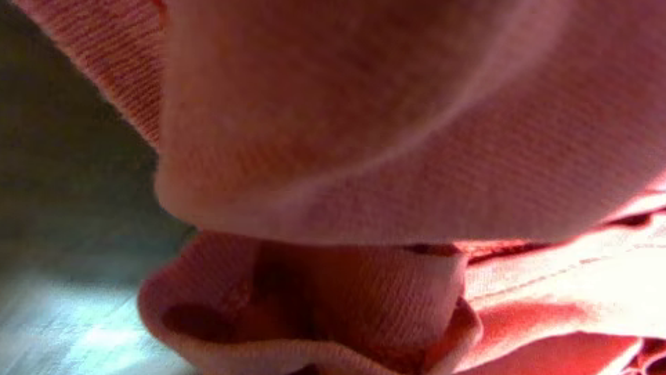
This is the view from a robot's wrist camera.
Seen from the camera, the spot at pixel column 162, row 244 lies at a depth of 2.9 inches.
The distance between the lens and the spot at pixel column 329, row 325 is 2.7 inches.
In camera coordinates, the spot at pixel column 138, row 367 has a depth of 3.4 inches.
Between the spot at pixel column 147, row 100 and the spot at pixel column 14, row 307, the distance is 1.6 inches.
The z-distance from the camera to the spot at pixel column 109, row 53 is 2.1 inches.
